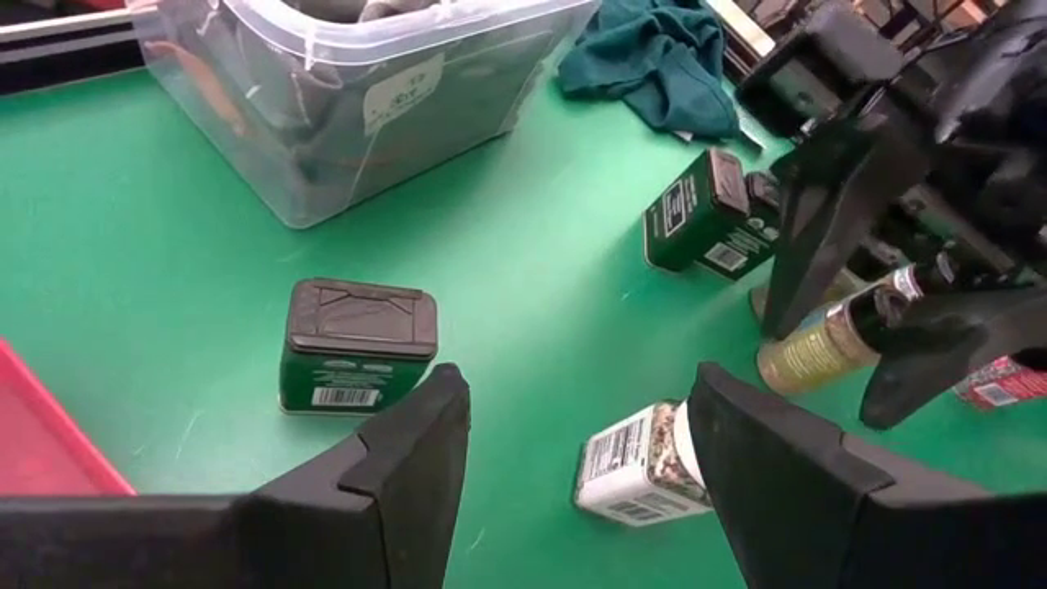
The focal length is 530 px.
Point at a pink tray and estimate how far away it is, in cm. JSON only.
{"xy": [53, 463], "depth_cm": 21.6}
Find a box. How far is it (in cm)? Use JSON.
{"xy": [362, 326], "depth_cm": 21.5}
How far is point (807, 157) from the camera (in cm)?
20.5
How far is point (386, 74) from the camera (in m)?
0.24
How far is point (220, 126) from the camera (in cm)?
29.2
